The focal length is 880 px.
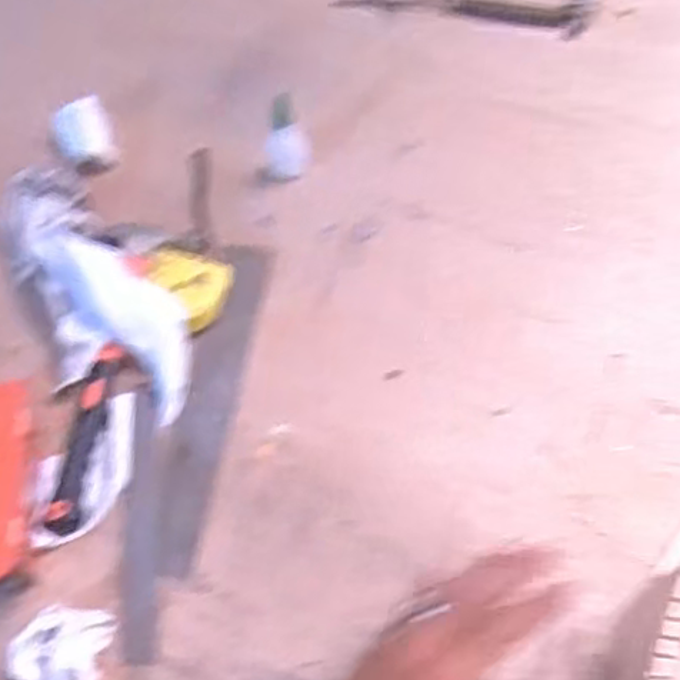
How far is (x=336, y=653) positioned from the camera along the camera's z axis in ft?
1.975

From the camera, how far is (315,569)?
2.066 ft

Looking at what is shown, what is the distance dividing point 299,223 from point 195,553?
0.973 feet

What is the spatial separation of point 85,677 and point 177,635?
6.7cm

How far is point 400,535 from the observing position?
62.9 centimetres

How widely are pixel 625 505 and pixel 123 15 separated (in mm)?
633

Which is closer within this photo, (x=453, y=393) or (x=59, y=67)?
(x=453, y=393)

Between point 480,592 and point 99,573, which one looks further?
point 99,573

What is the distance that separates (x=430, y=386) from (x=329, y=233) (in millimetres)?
172

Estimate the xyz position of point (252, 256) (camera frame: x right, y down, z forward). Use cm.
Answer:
(-7.5, -7.1, 75.5)

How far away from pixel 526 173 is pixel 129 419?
409 millimetres

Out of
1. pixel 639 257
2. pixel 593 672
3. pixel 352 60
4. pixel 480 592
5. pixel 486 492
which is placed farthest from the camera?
pixel 352 60

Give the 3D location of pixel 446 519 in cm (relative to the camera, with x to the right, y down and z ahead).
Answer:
(7.7, 13.0, 63.1)

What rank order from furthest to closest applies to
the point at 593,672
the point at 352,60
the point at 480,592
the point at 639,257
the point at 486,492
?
the point at 352,60
the point at 639,257
the point at 486,492
the point at 593,672
the point at 480,592

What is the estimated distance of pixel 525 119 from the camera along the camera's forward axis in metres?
0.808

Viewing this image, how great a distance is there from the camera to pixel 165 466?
0.670 metres

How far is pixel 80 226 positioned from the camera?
0.736 meters

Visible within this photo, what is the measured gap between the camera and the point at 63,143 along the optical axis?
0.794m

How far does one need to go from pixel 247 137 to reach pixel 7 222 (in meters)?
0.222

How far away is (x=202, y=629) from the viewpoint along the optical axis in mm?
624

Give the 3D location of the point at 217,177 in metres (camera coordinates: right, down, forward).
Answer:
(-0.109, -0.145, 0.795)

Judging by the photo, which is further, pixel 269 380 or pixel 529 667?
pixel 269 380

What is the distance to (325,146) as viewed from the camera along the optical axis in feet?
2.658
